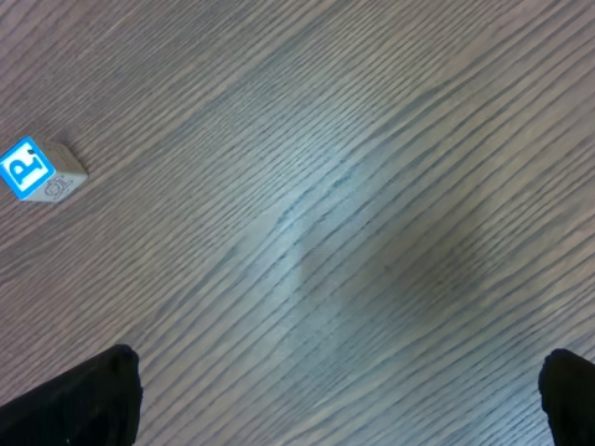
the blue-faced cube located at (40, 171) offset from gripper (L/R) (cm)	19.4 to the left
axial distance tip to the blue-faced cube located at (40, 171) (cm)	16.6
